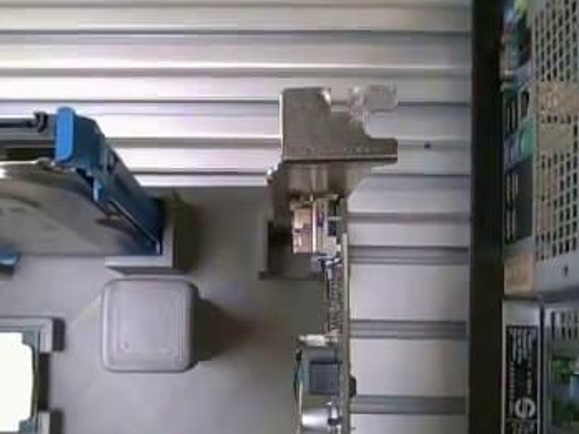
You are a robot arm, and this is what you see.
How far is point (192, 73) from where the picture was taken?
37.2 centimeters.

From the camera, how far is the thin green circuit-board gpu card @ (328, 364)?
13.8 centimeters.

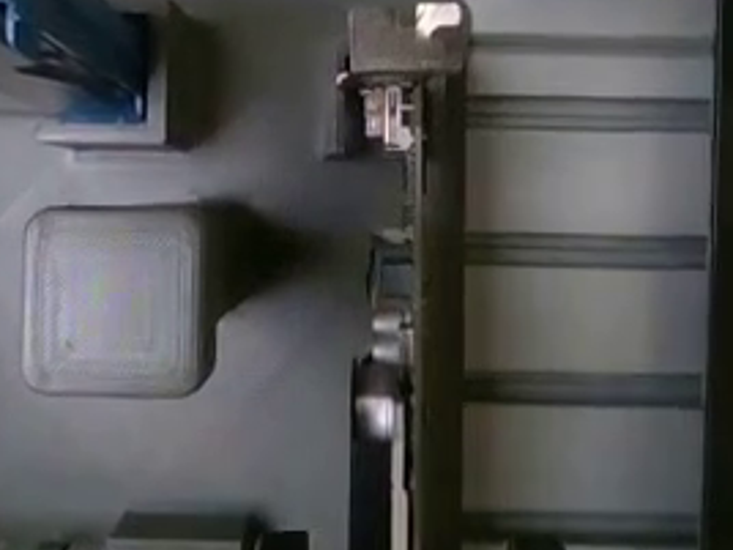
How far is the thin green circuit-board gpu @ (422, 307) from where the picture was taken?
23.2 centimeters.

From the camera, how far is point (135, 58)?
25.9 centimeters.

